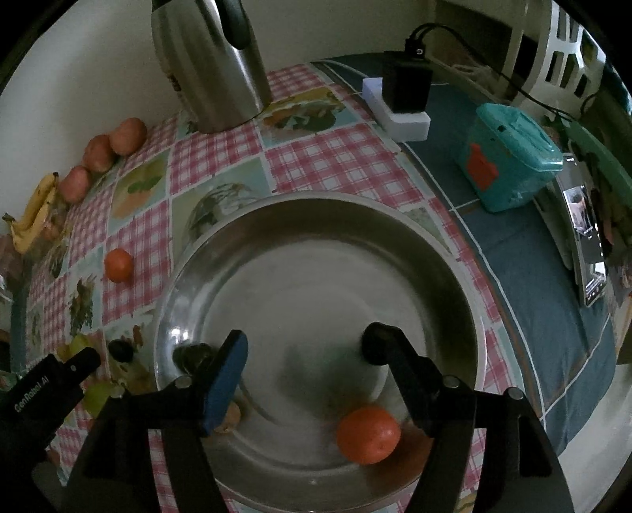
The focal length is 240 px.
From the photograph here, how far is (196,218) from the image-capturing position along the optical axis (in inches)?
8.71

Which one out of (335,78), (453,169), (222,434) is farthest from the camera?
(335,78)

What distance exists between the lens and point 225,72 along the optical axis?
0.658ft

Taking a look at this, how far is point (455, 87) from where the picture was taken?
10.75 inches

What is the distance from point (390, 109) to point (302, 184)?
0.132 meters

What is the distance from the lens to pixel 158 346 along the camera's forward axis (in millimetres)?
149

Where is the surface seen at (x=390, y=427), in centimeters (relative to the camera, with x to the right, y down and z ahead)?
(4.4, 9.1, 11.5)

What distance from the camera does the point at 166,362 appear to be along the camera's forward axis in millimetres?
149

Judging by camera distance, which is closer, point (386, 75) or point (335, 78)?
point (386, 75)

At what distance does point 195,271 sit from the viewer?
0.173 metres

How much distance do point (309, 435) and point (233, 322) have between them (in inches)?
4.06

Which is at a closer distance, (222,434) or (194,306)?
(222,434)

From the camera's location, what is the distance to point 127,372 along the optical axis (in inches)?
6.83

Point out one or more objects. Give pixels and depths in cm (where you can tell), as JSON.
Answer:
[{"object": "brown fruit", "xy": [230, 418]}, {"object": "charger block", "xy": [407, 103], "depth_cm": 19.1}, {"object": "phone", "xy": [588, 244]}, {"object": "teal box", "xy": [510, 165], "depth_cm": 13.3}, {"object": "dark fruit", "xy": [193, 356], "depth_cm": 15.3}, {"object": "steel bowl", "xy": [316, 205], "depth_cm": 17.5}]

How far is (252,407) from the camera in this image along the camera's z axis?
15.5cm

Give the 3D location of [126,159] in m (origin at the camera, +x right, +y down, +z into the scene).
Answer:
(-0.339, -0.201, 0.301)

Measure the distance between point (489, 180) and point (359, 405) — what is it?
21.7cm

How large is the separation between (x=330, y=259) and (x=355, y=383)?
0.309ft
